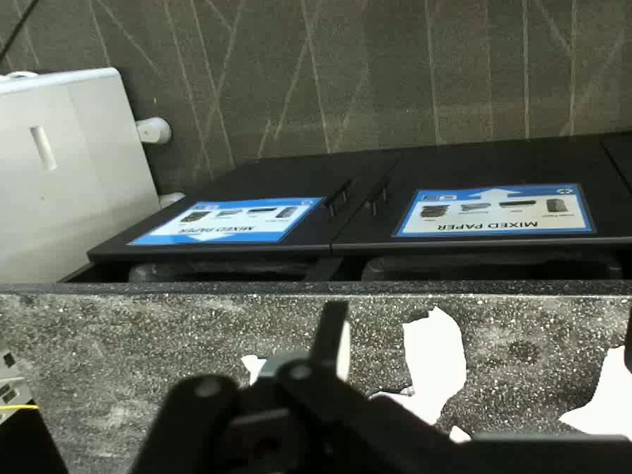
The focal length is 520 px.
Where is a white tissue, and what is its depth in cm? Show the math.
Position in the image: (432, 334)
Opposite edges: (406, 353), (465, 379)
Apparent size = √((465 - 406)² + (379 - 353)²) = 64 px
True size ≈ 7.6 cm
Depth = focal length × true size / apparent size = 520 × 7.6 / 64 = 61.8 cm
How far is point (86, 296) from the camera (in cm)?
69.9
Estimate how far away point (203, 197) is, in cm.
114.2
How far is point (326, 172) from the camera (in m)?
1.216
